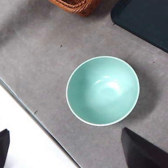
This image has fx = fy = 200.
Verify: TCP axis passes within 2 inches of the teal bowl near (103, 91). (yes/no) no
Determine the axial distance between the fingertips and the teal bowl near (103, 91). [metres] 0.242
